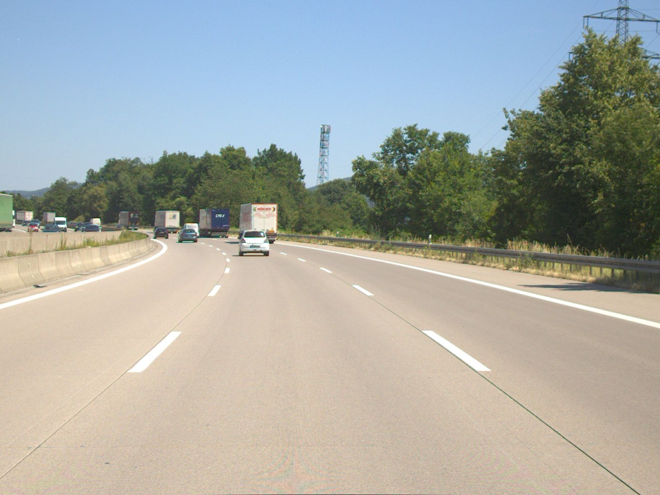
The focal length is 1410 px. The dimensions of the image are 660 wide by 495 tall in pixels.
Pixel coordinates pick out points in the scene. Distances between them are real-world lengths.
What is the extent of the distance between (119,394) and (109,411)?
1359mm

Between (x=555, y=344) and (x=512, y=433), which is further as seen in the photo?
(x=555, y=344)

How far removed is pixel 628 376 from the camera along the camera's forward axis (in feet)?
48.7

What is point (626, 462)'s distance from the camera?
9.35 meters

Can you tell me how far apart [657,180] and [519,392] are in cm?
4136

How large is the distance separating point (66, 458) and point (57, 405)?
9.53 feet

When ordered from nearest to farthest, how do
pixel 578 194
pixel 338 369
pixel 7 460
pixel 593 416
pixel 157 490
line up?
pixel 157 490 < pixel 7 460 < pixel 593 416 < pixel 338 369 < pixel 578 194

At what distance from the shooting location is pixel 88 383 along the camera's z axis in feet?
46.1

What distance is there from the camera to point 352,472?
8980mm

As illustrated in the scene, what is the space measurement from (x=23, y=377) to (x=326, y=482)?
6.82 m

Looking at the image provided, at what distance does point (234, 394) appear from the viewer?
13090 millimetres

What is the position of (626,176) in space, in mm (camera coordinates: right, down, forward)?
(12682, -3027, 60595)

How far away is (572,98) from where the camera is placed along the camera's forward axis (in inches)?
2544

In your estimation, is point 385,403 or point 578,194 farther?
point 578,194

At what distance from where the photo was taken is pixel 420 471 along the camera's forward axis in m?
9.04

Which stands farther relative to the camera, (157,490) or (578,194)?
(578,194)

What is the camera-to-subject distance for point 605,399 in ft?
42.1

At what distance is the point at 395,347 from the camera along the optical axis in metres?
18.2

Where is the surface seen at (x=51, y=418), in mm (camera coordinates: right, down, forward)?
(-2259, 1374, 11447)

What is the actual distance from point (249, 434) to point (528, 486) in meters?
2.73

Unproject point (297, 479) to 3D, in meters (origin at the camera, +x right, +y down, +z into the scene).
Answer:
(-0.20, 1.42, 8.70)

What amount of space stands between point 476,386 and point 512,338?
6110 mm

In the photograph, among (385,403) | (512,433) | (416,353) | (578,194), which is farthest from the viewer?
(578,194)
